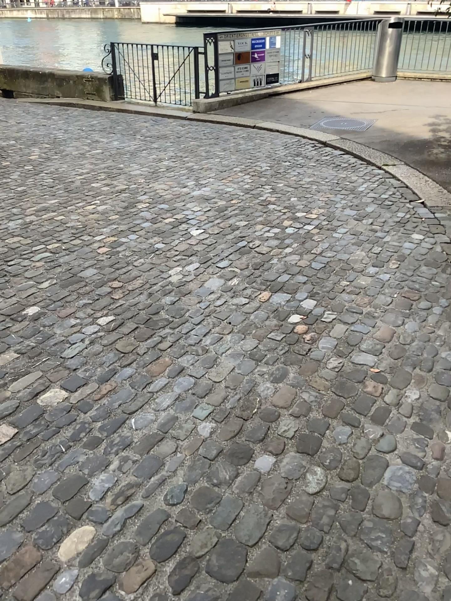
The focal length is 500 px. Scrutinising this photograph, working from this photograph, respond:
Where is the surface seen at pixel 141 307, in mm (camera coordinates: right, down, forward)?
(-479, 78, 2857)

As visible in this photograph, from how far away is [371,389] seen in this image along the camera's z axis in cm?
222

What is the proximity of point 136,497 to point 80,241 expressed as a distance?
95.1 inches

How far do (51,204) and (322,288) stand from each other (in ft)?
8.90

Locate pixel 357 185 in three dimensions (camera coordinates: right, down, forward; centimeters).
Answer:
(132, -108, 497)

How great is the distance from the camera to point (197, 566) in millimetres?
1503

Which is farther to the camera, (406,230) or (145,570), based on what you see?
(406,230)

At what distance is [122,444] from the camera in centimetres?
192

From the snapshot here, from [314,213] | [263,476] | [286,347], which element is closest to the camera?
[263,476]

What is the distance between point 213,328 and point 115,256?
1178 mm

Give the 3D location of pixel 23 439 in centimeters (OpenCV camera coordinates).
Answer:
(-79, 57, 195)

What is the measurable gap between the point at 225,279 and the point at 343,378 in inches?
44.3

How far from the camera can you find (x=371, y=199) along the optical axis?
459cm

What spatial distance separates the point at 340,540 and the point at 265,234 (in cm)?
255

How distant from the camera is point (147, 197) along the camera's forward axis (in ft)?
15.1

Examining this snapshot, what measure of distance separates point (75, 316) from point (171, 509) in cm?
140

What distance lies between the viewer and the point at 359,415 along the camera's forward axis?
6.81 ft

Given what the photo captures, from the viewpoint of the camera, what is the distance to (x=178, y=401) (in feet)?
7.05

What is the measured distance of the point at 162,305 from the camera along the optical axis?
2.88 m

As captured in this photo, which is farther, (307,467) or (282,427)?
(282,427)

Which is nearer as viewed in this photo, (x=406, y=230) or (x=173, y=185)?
(x=406, y=230)

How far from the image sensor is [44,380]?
2.27m

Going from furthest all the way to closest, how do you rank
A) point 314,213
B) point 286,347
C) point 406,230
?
point 314,213
point 406,230
point 286,347
